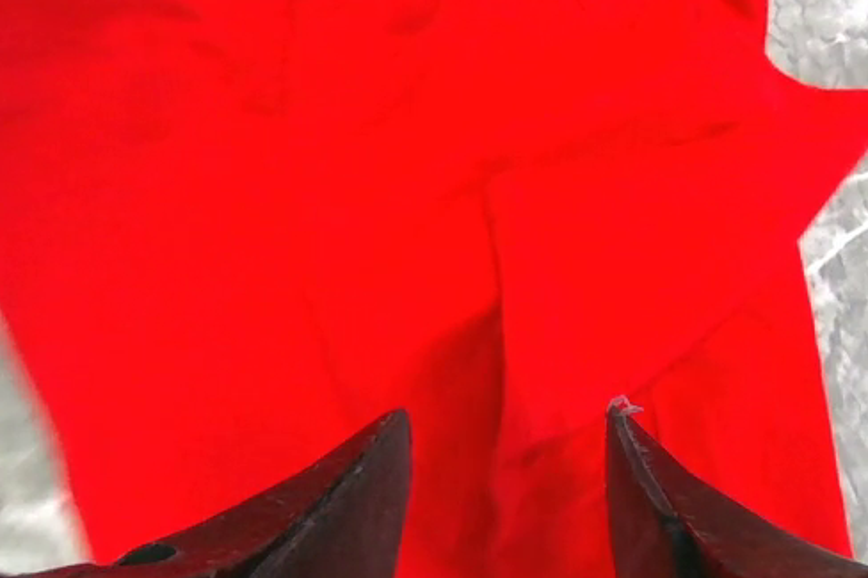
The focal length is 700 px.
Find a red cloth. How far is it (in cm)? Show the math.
Position in the image: (486, 175)
Opposite edges: (15, 345), (813, 345)
Size in the image = 813 - 15 = 798 px
Actual size ≈ 24.6 cm
Distance = focal length · actual size / size in the image = 700 · 24.6 / 798 = 21.6 cm
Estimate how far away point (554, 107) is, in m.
0.204
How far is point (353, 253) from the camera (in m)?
0.200
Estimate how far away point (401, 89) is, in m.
0.194
